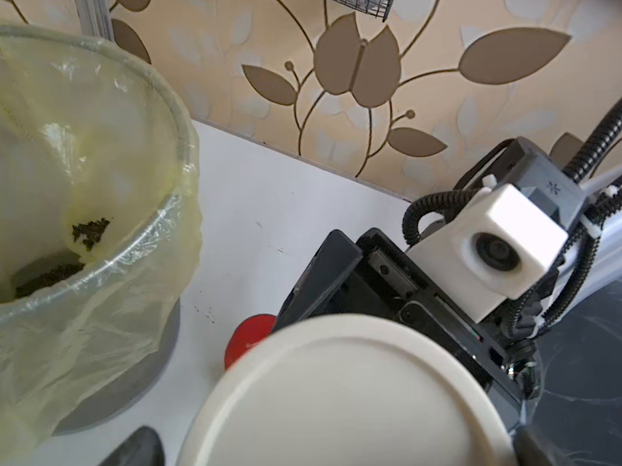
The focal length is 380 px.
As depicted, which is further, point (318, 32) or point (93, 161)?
point (318, 32)

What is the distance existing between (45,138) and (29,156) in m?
0.025

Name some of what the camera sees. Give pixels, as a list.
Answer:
- red-lidded jar [249, 338]

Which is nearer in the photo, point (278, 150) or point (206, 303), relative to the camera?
point (206, 303)

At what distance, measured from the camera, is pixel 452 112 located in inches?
25.29

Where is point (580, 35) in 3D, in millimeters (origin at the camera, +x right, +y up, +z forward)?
(379, 260, 510)

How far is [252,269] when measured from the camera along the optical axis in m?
0.569

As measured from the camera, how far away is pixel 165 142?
1.086 ft

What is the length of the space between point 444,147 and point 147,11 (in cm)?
57.6

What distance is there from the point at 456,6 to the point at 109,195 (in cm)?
51.1

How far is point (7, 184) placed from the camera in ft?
1.258

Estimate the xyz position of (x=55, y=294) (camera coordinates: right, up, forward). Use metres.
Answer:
(-0.136, -0.031, 0.215)

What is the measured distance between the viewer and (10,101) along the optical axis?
34.9cm

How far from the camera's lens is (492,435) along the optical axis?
77 mm

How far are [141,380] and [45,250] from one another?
0.167m

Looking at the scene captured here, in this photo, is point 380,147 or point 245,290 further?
point 380,147

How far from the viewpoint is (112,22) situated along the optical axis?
0.729 metres

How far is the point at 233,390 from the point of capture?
0.275 feet
